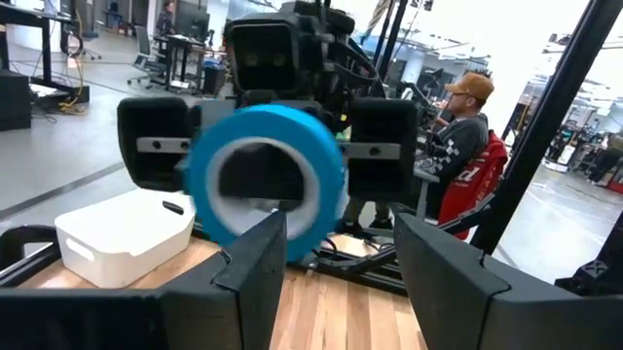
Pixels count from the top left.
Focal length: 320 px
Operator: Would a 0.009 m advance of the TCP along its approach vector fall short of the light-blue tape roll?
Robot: Yes.
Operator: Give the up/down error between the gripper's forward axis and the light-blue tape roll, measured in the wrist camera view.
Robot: Up: 0.034 m.
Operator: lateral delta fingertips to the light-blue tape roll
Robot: Left: 0.026 m.
